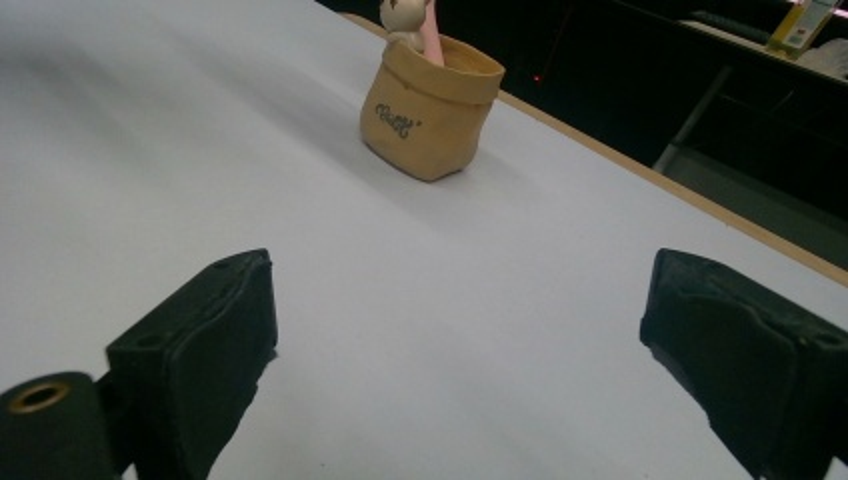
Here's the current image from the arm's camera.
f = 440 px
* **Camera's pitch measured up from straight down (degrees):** 53
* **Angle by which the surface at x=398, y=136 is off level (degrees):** 90
